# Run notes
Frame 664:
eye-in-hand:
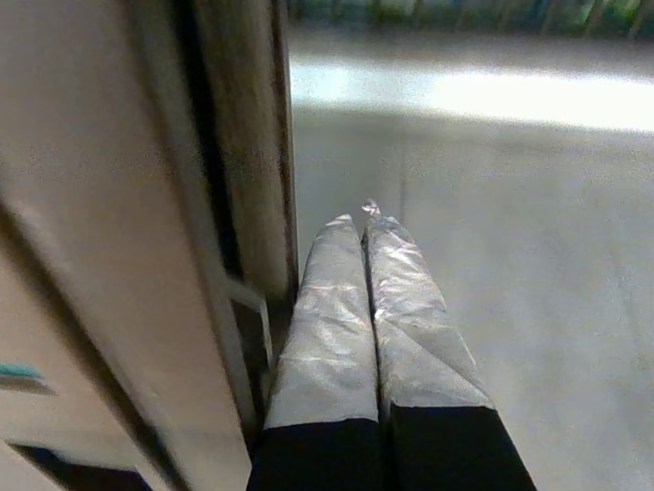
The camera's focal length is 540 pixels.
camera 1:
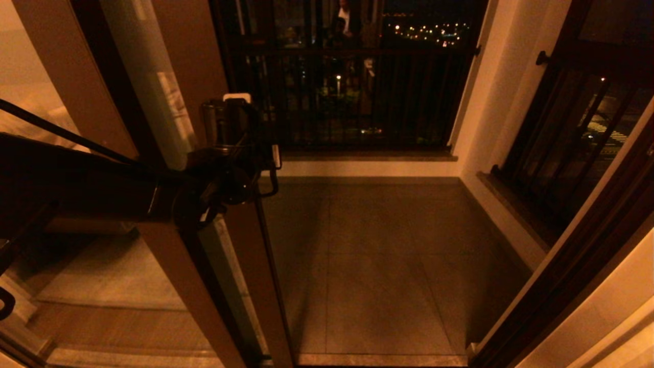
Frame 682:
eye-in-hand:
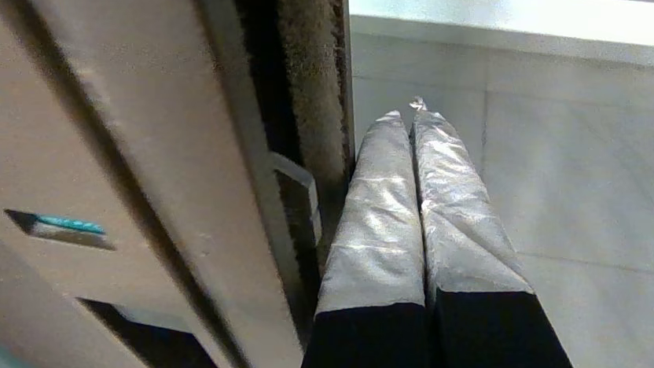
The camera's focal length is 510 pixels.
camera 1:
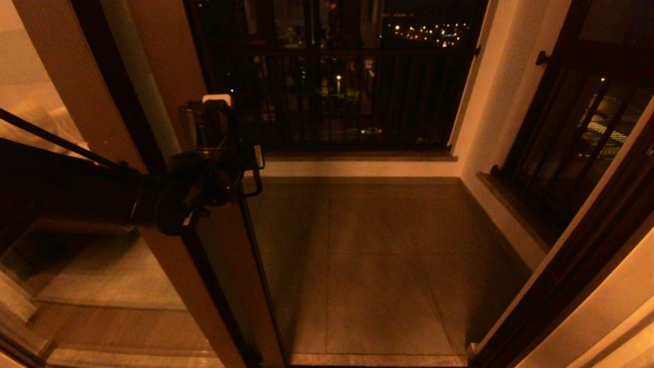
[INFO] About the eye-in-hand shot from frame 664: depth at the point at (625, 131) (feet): 6.0
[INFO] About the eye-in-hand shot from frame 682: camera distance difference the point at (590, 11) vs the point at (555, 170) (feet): 0.7
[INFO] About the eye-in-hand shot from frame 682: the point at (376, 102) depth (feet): 5.4
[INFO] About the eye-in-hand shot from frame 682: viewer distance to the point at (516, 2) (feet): 5.7
